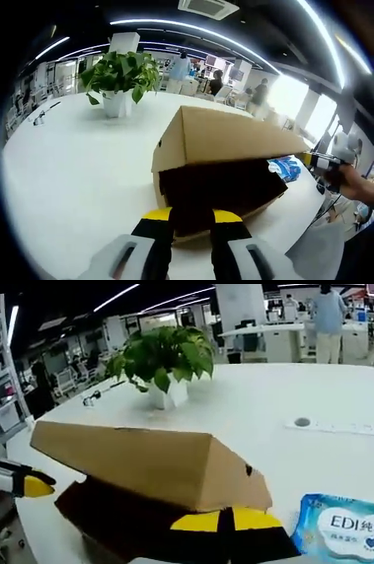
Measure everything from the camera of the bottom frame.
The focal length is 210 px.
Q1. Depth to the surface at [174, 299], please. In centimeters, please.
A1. About 533.9 centimeters.

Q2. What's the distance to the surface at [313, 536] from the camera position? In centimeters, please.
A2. About 18.1 centimeters.

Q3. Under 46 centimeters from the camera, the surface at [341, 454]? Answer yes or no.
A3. Yes.

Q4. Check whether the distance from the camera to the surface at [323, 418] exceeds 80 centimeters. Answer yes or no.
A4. No.

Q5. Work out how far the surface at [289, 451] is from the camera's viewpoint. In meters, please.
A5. About 0.381 meters.

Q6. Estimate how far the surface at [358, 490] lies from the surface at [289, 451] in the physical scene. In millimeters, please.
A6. About 168 millimeters.

